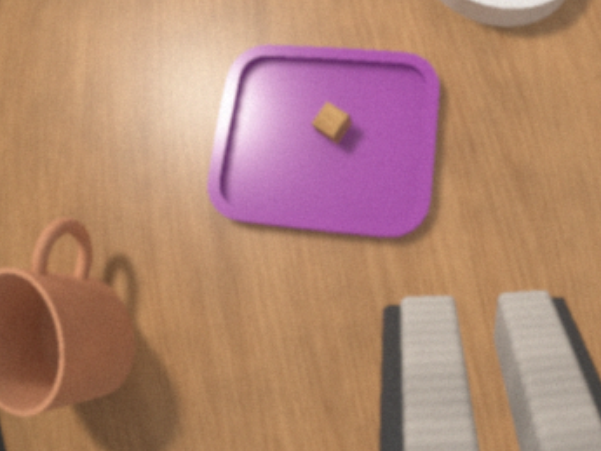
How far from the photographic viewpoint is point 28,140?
373 millimetres

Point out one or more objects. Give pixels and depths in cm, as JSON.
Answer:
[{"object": "tray", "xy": [310, 168], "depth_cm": 31.3}, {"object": "mug", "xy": [28, 333], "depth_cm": 33.0}, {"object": "block", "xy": [331, 122], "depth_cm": 29.6}]

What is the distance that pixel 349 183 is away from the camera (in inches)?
12.07

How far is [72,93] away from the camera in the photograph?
0.368 meters

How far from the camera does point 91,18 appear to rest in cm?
37.6

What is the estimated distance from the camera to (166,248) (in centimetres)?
33.2

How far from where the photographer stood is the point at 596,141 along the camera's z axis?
0.910 ft

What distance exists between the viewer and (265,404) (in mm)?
305

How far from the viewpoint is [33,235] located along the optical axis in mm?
359
